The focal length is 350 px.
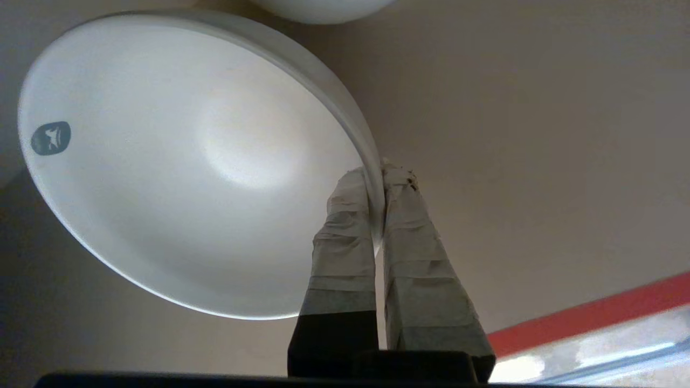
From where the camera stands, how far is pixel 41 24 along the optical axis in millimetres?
210

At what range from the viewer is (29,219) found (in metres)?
0.323

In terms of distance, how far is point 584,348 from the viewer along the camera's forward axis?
284mm

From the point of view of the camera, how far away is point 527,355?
11.79 inches

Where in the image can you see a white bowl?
[189,161]

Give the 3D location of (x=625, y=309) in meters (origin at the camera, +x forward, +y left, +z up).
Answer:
(0.267, -0.216, -0.089)

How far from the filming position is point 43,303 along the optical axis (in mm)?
315

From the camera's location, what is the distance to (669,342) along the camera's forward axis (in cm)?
25.9

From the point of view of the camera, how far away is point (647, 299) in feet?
0.854

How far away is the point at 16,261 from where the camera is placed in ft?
1.069

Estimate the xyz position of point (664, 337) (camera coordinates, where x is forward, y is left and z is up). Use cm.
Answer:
(26.0, -23.9, -10.7)

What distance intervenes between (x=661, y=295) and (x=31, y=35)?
1.529ft
